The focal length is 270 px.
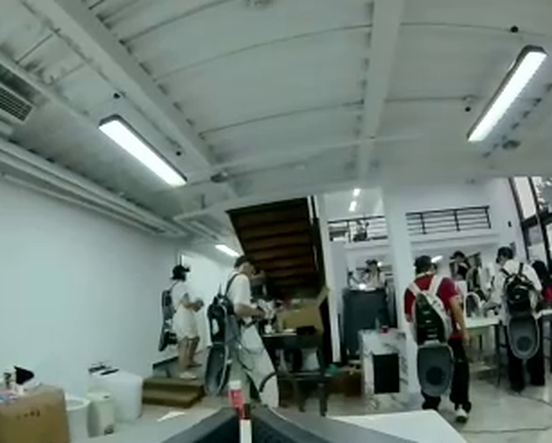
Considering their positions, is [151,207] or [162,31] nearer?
[162,31]

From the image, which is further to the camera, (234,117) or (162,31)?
(234,117)

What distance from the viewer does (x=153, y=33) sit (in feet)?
4.876

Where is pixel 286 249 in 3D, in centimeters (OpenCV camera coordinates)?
(17.9, 45.3, 443.6)

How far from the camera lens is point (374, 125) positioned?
2351 millimetres

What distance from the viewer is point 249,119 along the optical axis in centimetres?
248.4

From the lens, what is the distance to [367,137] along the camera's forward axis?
8.497ft

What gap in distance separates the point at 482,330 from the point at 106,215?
4.739 m

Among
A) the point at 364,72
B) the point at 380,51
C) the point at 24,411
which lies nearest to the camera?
the point at 24,411

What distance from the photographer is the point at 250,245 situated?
14.497 ft

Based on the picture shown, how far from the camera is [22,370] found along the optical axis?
4.438ft

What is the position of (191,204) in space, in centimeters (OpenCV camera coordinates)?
(-120.4, -26.3, 380.8)

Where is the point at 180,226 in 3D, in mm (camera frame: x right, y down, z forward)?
(-1486, 47, 4109)

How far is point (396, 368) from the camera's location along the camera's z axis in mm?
2327

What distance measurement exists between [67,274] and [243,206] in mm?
2369

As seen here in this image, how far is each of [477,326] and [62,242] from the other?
15.080 ft

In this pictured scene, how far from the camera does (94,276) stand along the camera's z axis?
2768 millimetres

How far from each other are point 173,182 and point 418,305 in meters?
2.561

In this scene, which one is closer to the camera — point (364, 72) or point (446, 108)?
point (364, 72)

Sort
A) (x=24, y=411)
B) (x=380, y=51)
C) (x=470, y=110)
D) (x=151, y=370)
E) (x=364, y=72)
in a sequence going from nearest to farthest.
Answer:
(x=24, y=411)
(x=380, y=51)
(x=364, y=72)
(x=470, y=110)
(x=151, y=370)

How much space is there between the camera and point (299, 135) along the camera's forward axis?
2813 mm

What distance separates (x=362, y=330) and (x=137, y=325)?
2993 millimetres

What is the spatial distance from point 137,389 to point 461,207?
751.3 centimetres
